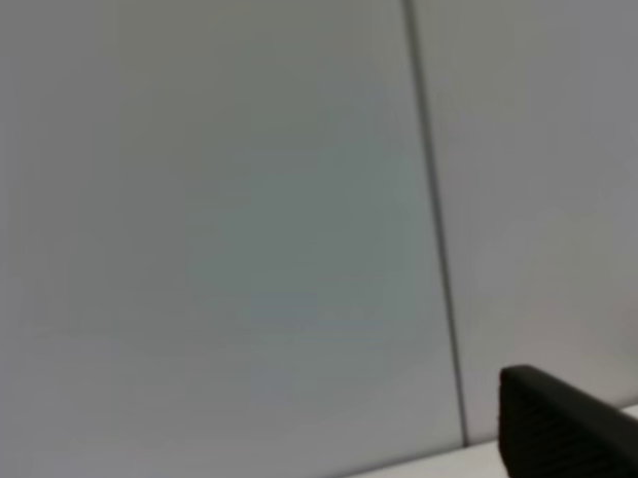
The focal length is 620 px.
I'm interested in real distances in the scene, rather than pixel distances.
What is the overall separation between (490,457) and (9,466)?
1.251 feet

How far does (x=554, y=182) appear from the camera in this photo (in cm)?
44.9

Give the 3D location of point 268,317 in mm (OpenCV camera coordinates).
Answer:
(-37, 57, 452)

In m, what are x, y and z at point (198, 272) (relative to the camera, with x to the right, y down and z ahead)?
(-0.083, 0.023, 0.429)

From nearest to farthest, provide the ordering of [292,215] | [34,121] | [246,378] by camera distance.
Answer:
[34,121]
[292,215]
[246,378]

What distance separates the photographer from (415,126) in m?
0.416

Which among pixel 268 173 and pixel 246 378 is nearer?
pixel 268 173

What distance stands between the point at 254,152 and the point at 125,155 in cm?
8.0

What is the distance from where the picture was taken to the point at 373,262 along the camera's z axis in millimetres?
447

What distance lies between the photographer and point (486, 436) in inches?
20.98

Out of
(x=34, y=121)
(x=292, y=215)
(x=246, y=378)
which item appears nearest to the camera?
(x=34, y=121)

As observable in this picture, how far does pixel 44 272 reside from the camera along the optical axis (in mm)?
413

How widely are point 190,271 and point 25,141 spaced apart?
13.0 cm

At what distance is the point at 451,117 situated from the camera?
418 millimetres

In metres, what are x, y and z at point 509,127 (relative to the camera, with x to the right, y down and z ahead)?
(0.130, -0.076, 0.428)

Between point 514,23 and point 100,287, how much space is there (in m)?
0.321

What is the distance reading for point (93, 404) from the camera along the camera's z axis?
17.93 inches

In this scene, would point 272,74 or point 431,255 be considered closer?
point 272,74

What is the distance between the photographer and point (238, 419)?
481 mm

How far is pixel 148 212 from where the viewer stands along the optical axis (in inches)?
16.03

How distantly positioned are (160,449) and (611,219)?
1.265 ft

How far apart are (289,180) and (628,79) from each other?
24.2 centimetres

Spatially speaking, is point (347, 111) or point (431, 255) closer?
point (347, 111)
